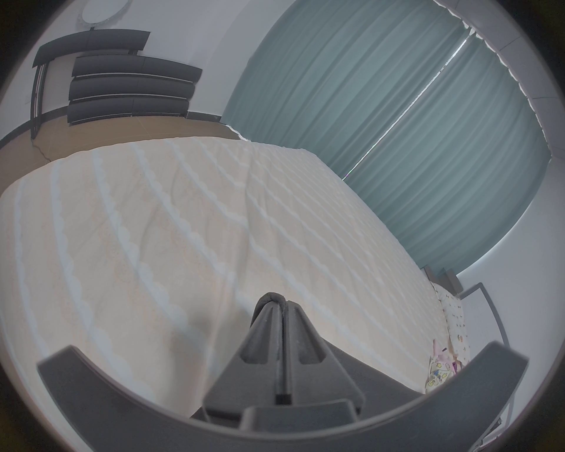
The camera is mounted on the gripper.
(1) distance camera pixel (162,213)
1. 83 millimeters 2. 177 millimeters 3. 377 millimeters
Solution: 2
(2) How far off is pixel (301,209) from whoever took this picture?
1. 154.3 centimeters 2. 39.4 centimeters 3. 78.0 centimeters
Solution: 2
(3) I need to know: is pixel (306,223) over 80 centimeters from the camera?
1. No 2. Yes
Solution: 1
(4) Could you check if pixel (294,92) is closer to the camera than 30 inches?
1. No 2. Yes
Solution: 1
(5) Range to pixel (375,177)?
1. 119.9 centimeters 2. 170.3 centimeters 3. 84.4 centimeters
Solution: 1
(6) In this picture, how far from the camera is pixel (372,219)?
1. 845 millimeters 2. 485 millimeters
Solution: 1
